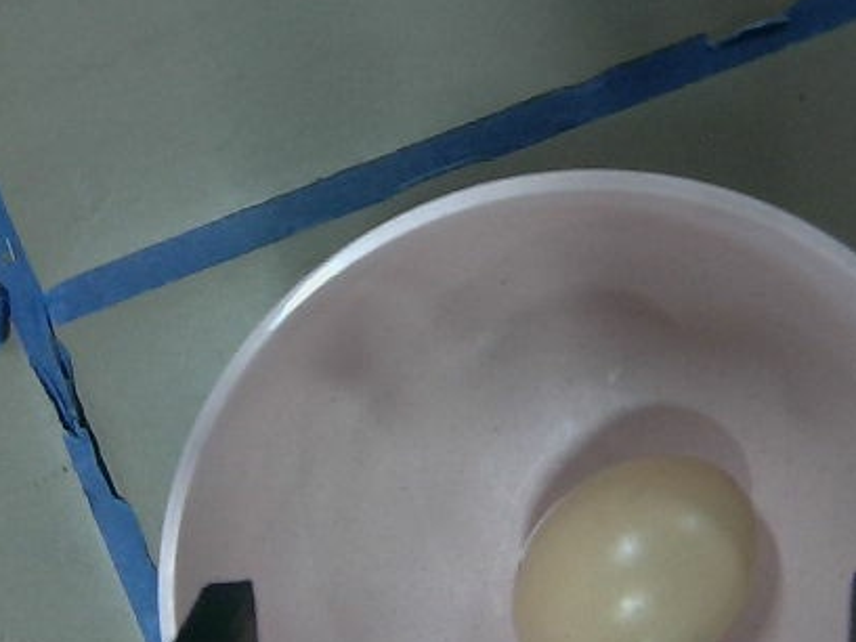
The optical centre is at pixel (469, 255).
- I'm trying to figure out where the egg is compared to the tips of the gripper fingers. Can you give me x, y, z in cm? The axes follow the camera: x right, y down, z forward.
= 2.1, 0.7, 3.6
